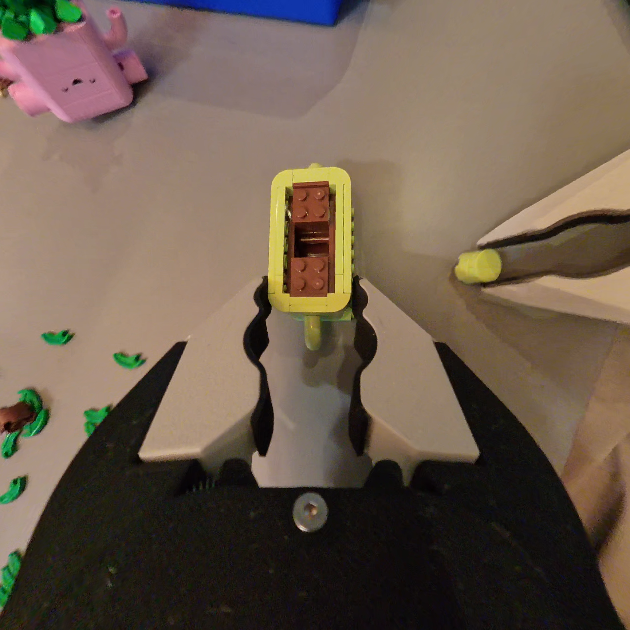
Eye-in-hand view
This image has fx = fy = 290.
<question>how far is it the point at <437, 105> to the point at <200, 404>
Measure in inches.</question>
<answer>7.7 inches</answer>
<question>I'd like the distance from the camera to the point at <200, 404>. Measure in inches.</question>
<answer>2.9 inches</answer>
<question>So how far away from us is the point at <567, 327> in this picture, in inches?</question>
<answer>5.7 inches</answer>
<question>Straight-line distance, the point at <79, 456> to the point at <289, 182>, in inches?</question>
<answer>4.6 inches</answer>
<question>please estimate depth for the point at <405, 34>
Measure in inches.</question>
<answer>6.8 inches</answer>
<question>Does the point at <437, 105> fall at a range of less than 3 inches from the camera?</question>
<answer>no</answer>
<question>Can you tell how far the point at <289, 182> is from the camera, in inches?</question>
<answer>5.1 inches</answer>
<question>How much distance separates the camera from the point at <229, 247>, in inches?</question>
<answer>6.8 inches</answer>
